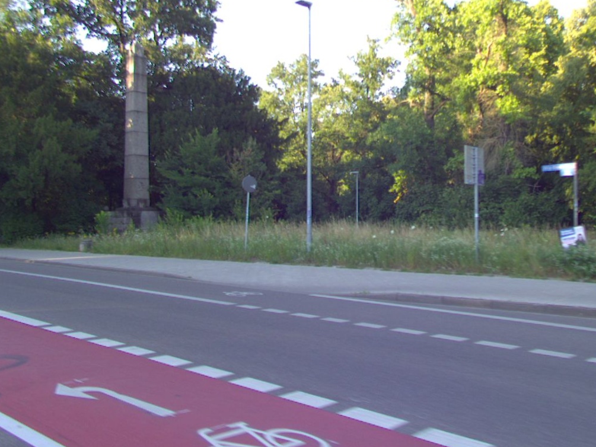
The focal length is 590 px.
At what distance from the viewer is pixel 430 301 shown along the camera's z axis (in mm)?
11597

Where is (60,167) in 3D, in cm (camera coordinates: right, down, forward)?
(-1213, -282, 3132)

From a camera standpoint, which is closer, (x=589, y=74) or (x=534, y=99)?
(x=534, y=99)

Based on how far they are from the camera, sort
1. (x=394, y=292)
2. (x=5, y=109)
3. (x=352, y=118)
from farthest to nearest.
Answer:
(x=352, y=118) → (x=5, y=109) → (x=394, y=292)

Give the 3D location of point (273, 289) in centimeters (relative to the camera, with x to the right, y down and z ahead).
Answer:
(-57, 156, 1447)

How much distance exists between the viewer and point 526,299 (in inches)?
426

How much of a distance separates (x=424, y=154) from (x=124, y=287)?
2591 centimetres

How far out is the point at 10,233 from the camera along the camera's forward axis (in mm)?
33442

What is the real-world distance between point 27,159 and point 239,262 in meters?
15.7

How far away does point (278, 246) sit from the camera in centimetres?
2108

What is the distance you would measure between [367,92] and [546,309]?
52.3m

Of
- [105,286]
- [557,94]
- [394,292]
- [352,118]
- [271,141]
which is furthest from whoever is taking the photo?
[352,118]

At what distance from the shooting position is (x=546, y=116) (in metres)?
41.6

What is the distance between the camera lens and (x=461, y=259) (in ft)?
51.9

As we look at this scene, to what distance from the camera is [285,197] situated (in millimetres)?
39284

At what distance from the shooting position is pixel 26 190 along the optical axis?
31.2 metres

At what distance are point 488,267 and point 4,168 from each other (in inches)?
1005

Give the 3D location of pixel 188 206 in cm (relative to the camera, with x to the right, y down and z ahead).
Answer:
(-630, -99, 3503)

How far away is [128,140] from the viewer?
1429 inches

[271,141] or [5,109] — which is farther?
[271,141]

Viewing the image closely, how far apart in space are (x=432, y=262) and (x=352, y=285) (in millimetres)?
3122

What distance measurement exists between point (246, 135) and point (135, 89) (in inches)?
300

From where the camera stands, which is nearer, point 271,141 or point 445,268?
point 445,268
